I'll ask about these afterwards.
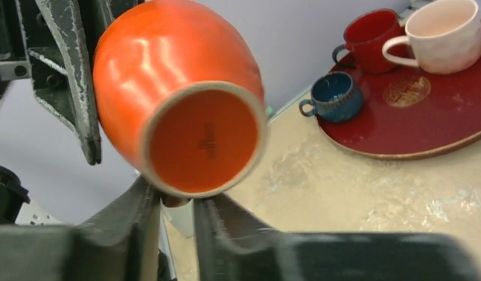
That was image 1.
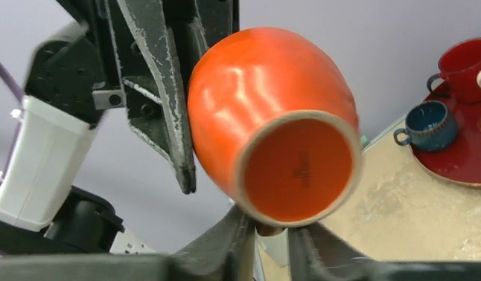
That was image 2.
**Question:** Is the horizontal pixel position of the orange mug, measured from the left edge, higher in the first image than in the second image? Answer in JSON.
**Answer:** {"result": "no"}

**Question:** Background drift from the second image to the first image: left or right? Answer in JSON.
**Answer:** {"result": "left"}

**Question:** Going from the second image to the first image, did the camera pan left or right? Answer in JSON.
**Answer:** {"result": "right"}

